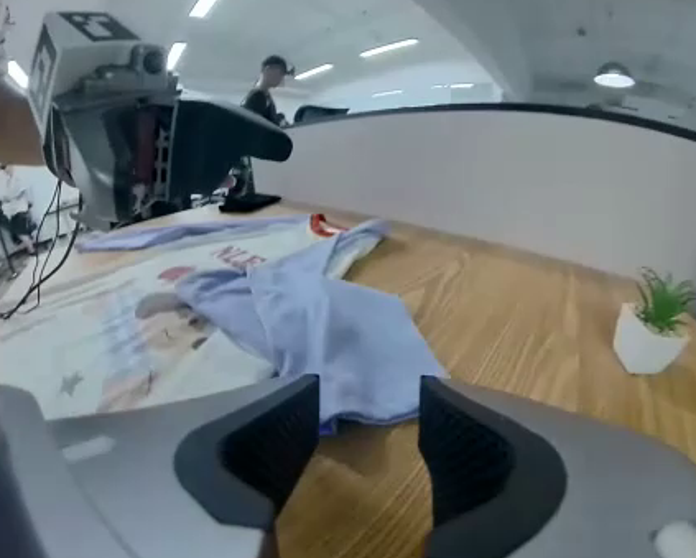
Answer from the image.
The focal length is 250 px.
[request] is the point at (520,366) nearer to camera compared to the point at (445,84)
A) No
B) Yes
[reply] B
[request] How far away from the viewer does the point at (296,37) sit?
A) 367 cm
B) 749 cm
[reply] A
[request] I want to know how far the point at (265,336) is from the camera.
A) 21 cm
B) 39 cm
[reply] A
[request] Is the point at (170,297) located more distant from the camera compared to the point at (375,461)?
A) Yes
B) No
[reply] A
